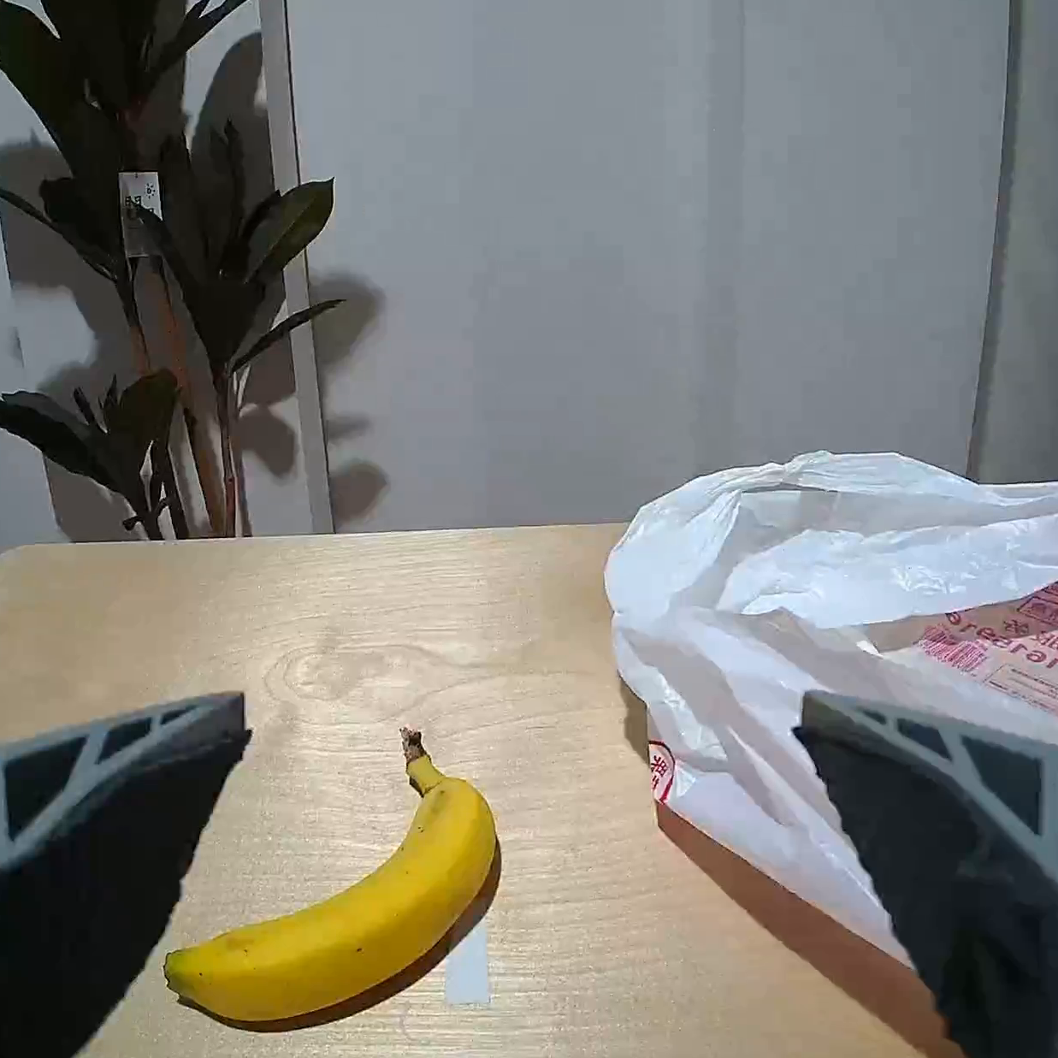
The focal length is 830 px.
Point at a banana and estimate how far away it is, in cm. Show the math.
Position in the image: (344, 914)
Edge pixels: (230, 1023), (475, 788)
Size in the image = sqrt((475 - 230)**2 + (1023 - 788)**2) = 339 px
Physical size ~ 11.3 cm
Depth = focal length * physical size / size in the image = 830 * 11.3 / 339 = 27.7 cm
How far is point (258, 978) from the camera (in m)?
0.238
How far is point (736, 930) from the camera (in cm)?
27.6
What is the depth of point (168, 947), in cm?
27.4
